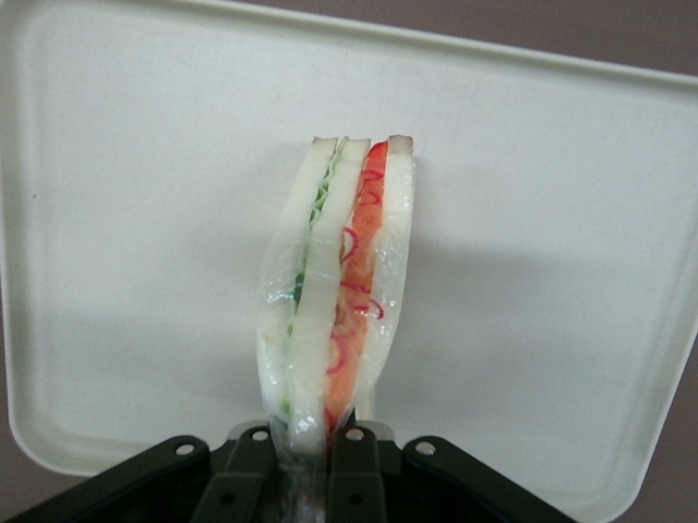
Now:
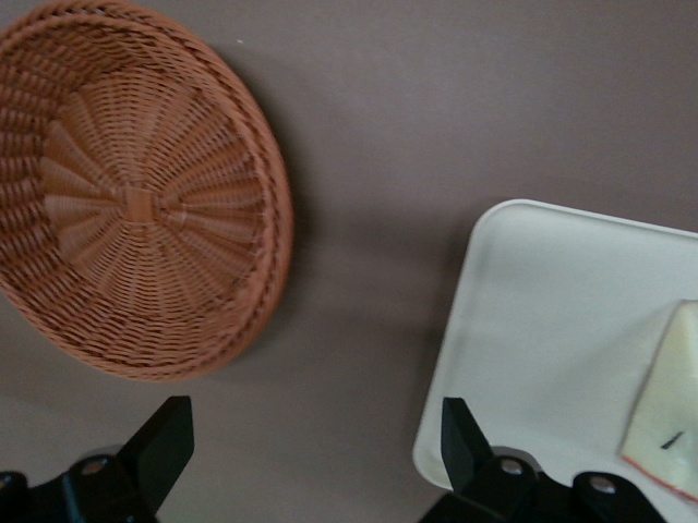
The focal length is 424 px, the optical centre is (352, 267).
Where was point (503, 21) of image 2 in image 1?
out of view
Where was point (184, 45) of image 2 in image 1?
out of view
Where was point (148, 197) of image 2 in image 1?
out of view
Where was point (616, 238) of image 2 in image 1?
[217, 48]
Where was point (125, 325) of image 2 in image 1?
out of view
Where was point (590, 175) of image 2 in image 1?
out of view
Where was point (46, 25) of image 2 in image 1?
out of view
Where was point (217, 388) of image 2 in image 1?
out of view
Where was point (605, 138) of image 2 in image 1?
out of view
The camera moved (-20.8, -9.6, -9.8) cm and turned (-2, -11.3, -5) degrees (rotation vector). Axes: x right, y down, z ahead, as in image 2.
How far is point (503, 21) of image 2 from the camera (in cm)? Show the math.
Match in image 1: out of view, so can't triangulate
Depth by eye: about 28.6 cm
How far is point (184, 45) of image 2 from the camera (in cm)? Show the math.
Match in image 1: out of view, so can't triangulate
Depth by eye: about 27.6 cm
